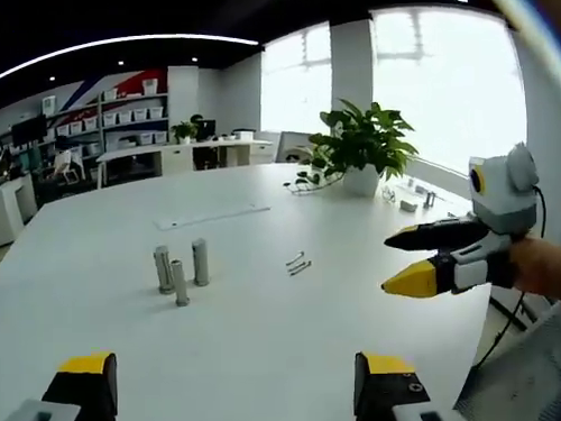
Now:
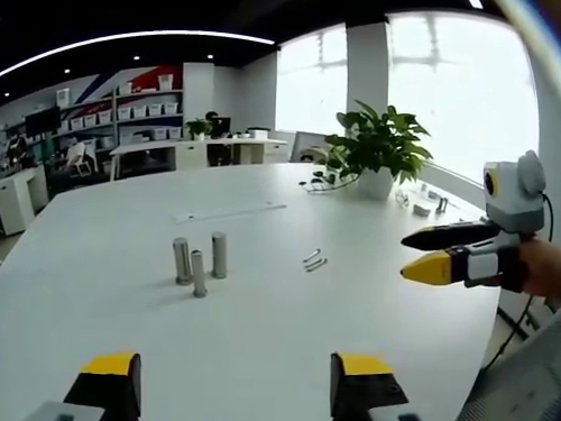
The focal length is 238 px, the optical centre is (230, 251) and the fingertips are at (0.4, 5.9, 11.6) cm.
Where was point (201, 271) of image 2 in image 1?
[182, 280]
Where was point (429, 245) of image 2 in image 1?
[415, 245]
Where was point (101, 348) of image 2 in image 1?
[82, 352]
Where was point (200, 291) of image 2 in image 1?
[182, 300]
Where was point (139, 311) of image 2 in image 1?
[123, 321]
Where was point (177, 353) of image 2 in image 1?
[161, 361]
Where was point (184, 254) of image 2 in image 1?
[165, 263]
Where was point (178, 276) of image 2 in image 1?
[161, 285]
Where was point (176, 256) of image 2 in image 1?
[158, 265]
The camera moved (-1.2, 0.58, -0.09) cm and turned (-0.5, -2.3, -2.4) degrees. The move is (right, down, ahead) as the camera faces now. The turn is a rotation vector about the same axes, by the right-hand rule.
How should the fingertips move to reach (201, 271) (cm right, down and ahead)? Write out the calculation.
In image 1: (182, 280)
Lens distortion: small
With the camera's turn undone = (182, 280) rotated by (0.5, 2.3, 2.4) degrees = (191, 276)
Disparity in x = 191 − 201 = -10 px
Pixels from centre = 191 − 230 = -39 px
Depth = (focal length × move right − pixels from centre × move ahead) / disparity = (238 × (-1.2) − (-39) × (-0.09)) / (-10) = (-285.6 − 3.51) / (-10) = -289.11 / (-10) = 28.9 cm
Right of the camera = (x − centre x) × depth / focal length = (201 − 230) × 28.9 / 238 = -3.5 cm
Down from the camera = (y − centre y) × depth / focal length = (271 − 251) × 28.9 / 238 = 2.4 cm
From the fingertips = (right, down, depth) − fingertips = (-3.5, 2.4, 28.9) − (0.4, 5.9, 11.6) = (-3.9, -3.5, 17.3) cm
If I closed now, would that point be between the fingertips? no
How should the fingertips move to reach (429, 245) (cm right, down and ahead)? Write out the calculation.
In image 1: (415, 245)
Lens distortion: too large to triangulate
Depth ≈ 21.0 cm
Right of the camera ≈ 23.7 cm
Down from the camera ≈ -0.8 cm
From the fingertips = (right, down, depth) − fingertips = (23.7, -0.8, 21.0) − (0.4, 5.9, 11.6) = (23.3, -6.7, 9.4) cm
If I closed now, would that point be between the fingertips? no
